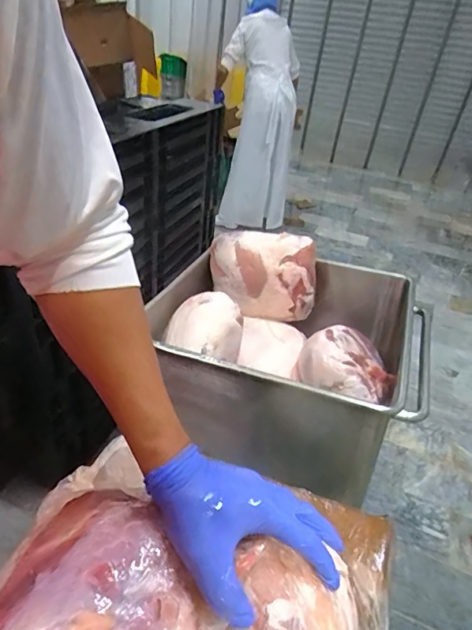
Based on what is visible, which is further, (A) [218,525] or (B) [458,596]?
(B) [458,596]

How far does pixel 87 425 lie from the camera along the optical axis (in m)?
1.350

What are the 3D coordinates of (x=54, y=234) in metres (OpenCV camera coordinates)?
(-0.136, -0.061, 0.329)

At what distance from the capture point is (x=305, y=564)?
0.365 meters

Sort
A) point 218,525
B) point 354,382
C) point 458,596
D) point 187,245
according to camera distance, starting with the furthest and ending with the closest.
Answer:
point 187,245 > point 458,596 > point 354,382 > point 218,525

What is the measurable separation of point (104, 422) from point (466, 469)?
4.141 ft

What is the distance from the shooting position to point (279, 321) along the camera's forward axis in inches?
53.65

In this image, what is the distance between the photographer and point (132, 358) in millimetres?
382

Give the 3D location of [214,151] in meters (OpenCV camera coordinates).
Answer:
(-0.087, -0.658, 1.765)

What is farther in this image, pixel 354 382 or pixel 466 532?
pixel 466 532

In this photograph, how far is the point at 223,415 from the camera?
0.986 m

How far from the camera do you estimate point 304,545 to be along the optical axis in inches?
14.42

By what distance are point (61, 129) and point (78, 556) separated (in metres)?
0.317

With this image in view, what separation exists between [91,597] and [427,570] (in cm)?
126.0

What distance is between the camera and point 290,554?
0.364m

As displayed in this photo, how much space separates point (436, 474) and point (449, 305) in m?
1.177

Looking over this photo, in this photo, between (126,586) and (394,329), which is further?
(394,329)

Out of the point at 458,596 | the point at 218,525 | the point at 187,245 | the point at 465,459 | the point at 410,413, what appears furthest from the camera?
the point at 187,245

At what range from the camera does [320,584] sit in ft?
1.188

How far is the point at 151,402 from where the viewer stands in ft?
1.239

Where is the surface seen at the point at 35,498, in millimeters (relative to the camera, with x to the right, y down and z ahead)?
(-618, 564, 1351)

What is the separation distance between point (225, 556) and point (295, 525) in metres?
0.069

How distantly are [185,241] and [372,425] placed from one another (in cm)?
129.9
